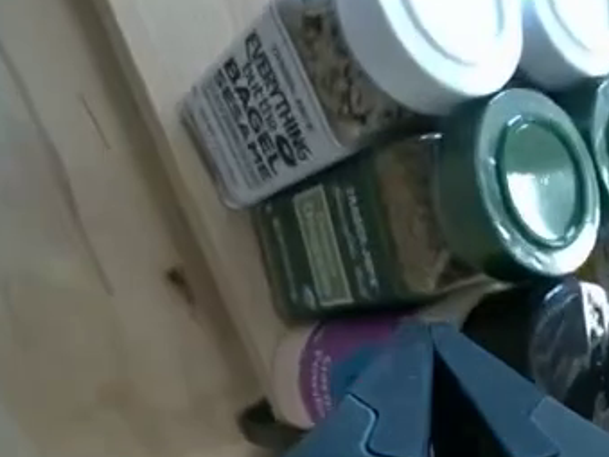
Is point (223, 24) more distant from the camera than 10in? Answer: no
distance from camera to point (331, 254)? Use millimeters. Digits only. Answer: 168
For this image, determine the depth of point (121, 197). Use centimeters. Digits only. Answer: 23.5
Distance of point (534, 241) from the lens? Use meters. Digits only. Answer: 0.125
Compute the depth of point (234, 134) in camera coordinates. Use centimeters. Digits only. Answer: 17.8
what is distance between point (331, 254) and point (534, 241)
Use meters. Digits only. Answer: 0.061
